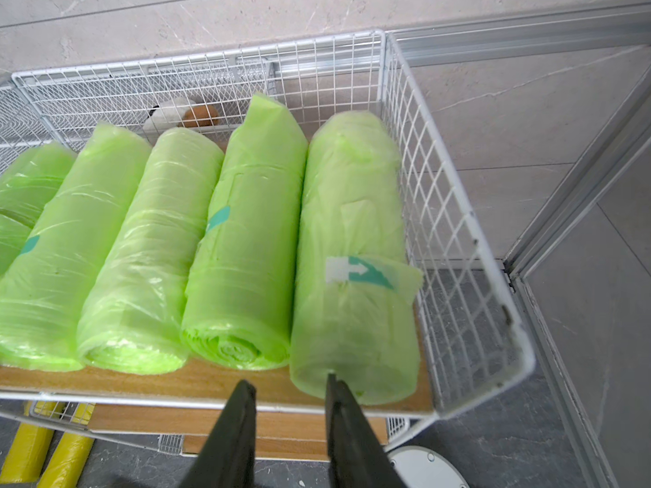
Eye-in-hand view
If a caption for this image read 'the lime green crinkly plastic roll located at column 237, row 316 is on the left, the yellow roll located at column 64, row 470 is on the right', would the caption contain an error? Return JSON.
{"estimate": "yes"}
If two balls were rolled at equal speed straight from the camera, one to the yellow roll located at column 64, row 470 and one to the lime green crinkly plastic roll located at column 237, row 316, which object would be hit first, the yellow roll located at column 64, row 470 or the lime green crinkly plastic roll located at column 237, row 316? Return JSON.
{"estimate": "the lime green crinkly plastic roll"}
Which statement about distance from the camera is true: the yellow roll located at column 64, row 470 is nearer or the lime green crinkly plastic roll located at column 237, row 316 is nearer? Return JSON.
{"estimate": "the lime green crinkly plastic roll is nearer"}
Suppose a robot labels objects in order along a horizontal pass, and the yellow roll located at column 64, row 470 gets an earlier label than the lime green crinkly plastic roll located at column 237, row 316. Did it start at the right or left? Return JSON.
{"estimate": "left"}
